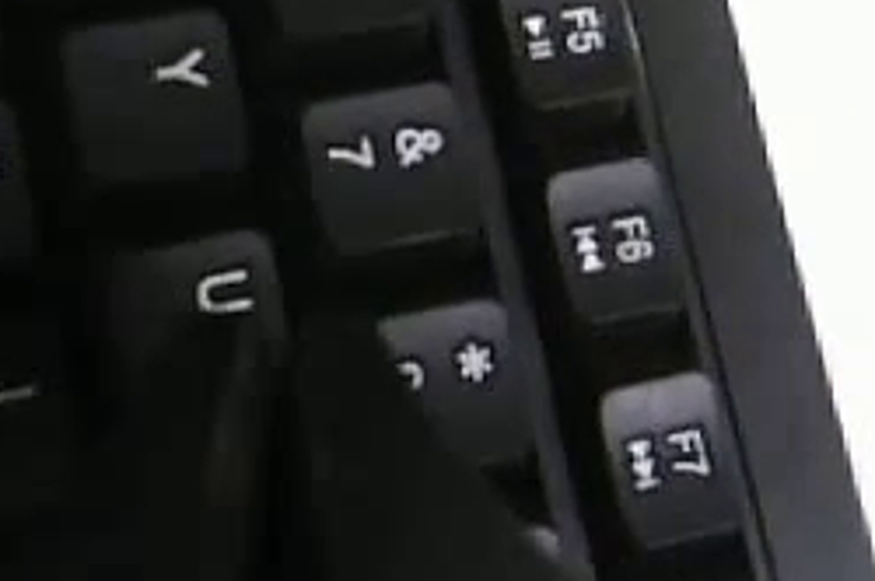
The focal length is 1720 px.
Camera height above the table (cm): 15.7
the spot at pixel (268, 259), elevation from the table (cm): 1.9
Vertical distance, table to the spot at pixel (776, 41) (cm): 0.0
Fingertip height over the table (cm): 3.8
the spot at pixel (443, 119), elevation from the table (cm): 1.9
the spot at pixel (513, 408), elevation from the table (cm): 2.0
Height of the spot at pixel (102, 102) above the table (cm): 1.8
